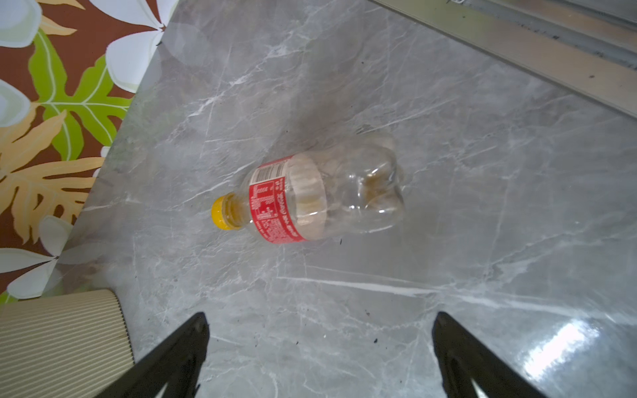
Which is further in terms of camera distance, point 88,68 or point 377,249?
point 88,68

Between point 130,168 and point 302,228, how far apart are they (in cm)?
36.1

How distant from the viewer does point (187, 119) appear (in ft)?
0.979

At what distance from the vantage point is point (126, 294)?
32.7 cm

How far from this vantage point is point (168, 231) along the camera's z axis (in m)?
0.296

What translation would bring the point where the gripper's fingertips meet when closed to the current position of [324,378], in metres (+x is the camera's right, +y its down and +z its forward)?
(0.006, 0.087, 0.088)

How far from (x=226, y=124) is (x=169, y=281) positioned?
19.9cm

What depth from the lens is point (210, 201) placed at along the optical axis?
0.867 ft

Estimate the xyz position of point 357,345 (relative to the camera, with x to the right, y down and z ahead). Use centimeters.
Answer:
(3.1, 10.8, 17.4)

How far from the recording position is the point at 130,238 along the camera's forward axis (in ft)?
1.099

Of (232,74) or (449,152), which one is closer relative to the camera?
(449,152)

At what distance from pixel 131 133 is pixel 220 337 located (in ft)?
1.090

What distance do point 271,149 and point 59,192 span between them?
0.467 metres

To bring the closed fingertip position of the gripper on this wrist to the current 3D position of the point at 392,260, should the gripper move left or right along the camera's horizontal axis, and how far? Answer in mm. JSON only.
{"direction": "right", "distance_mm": 57}

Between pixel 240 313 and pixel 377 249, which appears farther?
pixel 240 313

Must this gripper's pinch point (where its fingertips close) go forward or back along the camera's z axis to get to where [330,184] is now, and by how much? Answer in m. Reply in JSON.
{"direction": "forward", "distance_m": 0.041}

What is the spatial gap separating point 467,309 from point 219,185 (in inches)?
10.01

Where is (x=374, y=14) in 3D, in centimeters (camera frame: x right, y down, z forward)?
(4.9, -14.8, 19.3)

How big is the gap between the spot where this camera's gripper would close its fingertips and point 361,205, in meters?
0.064

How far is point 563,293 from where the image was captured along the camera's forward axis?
127 millimetres

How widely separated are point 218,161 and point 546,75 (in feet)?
0.956

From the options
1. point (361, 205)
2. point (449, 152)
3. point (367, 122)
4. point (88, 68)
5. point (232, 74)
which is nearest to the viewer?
point (361, 205)

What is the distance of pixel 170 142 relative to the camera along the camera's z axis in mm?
312

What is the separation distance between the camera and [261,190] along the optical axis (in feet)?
0.500

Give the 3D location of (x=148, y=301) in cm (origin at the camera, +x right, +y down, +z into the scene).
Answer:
(-22.7, 13.0, 30.1)

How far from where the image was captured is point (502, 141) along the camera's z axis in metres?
0.146

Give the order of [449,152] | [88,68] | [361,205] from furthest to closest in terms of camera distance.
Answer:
1. [88,68]
2. [449,152]
3. [361,205]
